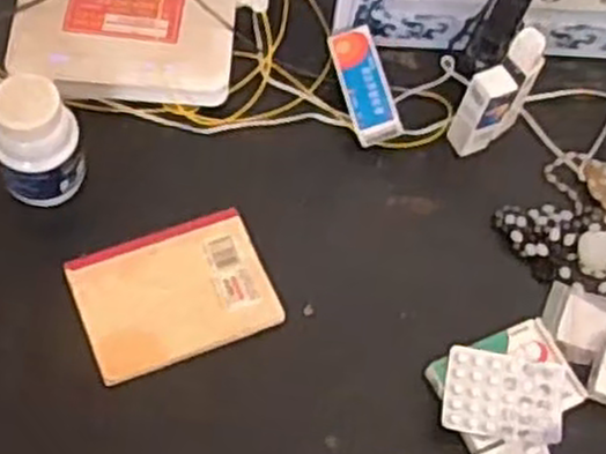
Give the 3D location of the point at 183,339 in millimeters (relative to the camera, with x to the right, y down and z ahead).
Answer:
(-93, 87, 701)

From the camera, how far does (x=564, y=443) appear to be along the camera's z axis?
0.704m

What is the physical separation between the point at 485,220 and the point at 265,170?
19.5 centimetres

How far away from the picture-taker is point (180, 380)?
0.690 metres

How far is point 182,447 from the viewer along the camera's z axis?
67.3 cm

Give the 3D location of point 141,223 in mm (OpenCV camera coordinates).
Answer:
(-146, -3, 815)

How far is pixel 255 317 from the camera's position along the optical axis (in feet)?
2.330

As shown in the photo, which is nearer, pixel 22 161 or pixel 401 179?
pixel 22 161

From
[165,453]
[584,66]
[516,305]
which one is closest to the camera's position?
[165,453]

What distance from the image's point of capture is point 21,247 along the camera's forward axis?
2.367 feet

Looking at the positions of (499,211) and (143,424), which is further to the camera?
(499,211)

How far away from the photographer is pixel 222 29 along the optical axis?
31.22 inches

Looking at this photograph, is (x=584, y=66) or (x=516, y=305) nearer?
(x=516, y=305)

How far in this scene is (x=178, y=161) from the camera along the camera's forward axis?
80.8 centimetres

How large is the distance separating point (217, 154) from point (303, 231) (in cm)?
10.5

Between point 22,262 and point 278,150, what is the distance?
0.800ft

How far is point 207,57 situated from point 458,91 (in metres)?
0.220

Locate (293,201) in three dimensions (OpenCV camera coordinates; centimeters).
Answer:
(-0.9, -2.2, 80.2)

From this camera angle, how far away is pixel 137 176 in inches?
31.78

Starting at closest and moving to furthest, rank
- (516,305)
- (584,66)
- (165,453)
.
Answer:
(165,453), (516,305), (584,66)

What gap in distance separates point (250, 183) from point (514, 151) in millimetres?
234

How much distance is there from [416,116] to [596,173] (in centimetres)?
16.3

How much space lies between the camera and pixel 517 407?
690 mm
